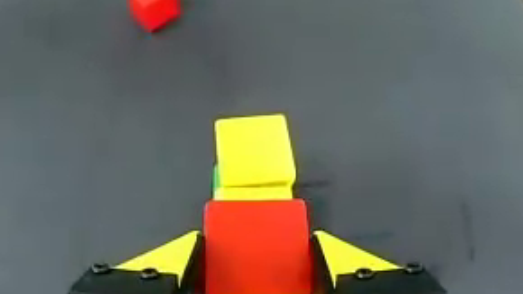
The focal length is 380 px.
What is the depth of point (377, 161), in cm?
25.5
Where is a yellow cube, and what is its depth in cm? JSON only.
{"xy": [253, 147], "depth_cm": 15.4}
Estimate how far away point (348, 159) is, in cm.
25.4
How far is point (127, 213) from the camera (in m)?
0.218
